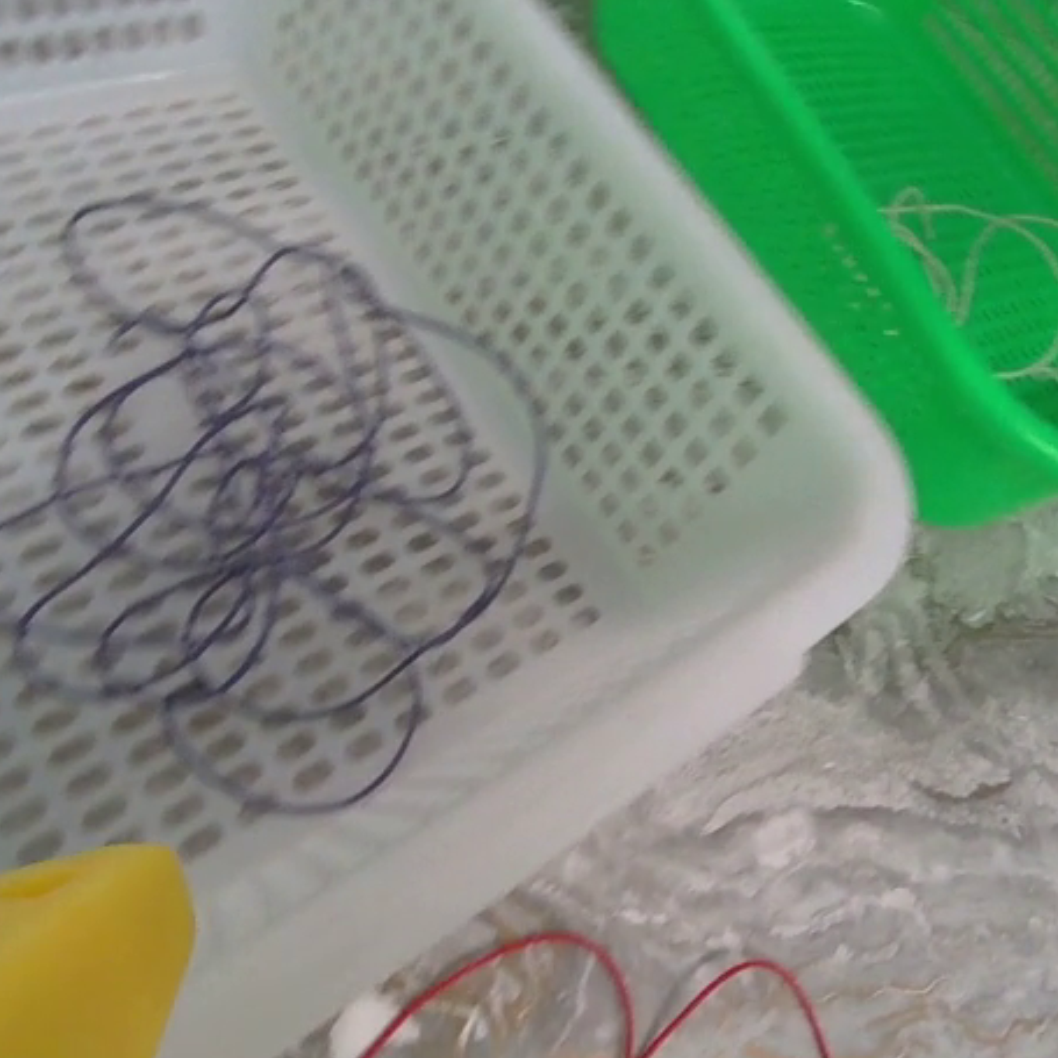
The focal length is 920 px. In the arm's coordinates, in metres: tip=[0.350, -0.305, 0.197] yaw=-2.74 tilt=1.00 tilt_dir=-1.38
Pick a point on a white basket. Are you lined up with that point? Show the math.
White basket: pixel (433, 133)
Going straight down, the gripper lands at: (437, 1006)
Error right in the picture ≈ -0.037 m
Error up in the picture ≈ 0.254 m
Picture right, in the arm's axes = (cos(yaw), sin(yaw)) = (cos(-2.74), sin(-2.74)) = (-0.920, -0.391)
Picture up, in the arm's axes = (-sin(yaw), cos(yaw)) = (0.391, -0.920)
Move = error right × picture right + error up × picture up = -0.037 × (-0.920, -0.391) + 0.254 × (0.391, -0.920) = (0.133, -0.219) m
New position = tip + move = (0.350, -0.305) + (0.133, -0.219) = (0.483, -0.524) m
Length of the move = √(0.133² + (-0.219)²) = 0.256 m
Lined up (within 0.02 m)? 0.256 ≥ 0.02, so no
